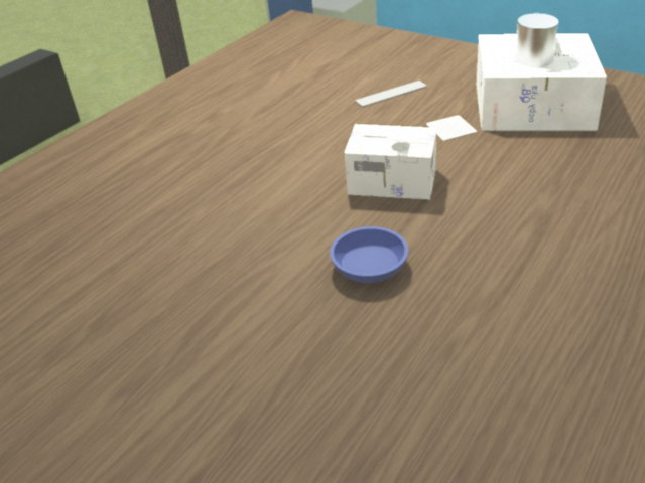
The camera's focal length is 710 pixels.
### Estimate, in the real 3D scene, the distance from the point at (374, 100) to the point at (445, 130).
roughly 14 centimeters

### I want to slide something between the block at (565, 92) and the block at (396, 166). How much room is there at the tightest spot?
roughly 12 centimeters

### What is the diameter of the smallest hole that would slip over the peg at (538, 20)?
roughly 5 centimeters

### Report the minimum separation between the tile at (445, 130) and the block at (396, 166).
roughly 7 centimeters

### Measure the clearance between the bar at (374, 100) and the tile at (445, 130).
roughly 10 centimeters

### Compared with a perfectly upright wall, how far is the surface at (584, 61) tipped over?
roughly 90°

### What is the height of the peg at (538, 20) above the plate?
roughly 5 centimeters

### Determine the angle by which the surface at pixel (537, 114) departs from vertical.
roughly 0°

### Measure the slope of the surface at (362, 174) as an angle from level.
roughly 90°

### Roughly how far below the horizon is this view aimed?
roughly 38°

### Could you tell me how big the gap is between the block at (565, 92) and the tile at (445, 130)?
roughly 1 centimeter

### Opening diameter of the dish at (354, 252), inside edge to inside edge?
roughly 8 centimeters

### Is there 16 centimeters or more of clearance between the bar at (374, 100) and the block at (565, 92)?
no

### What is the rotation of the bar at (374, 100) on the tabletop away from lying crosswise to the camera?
roughly 28°

